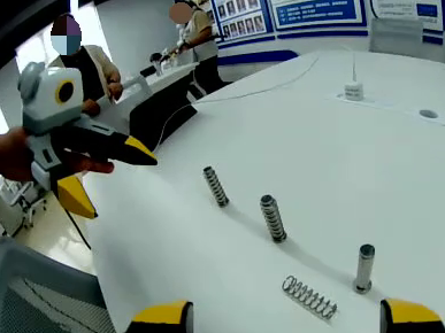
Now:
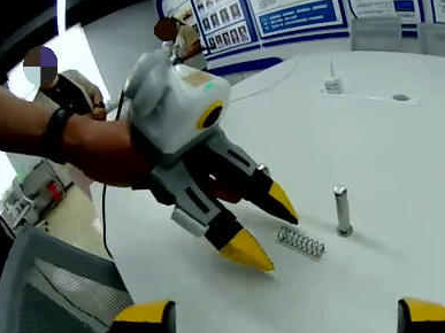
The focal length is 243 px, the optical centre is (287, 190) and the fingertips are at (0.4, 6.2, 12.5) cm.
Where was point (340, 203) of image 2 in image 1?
[365, 263]
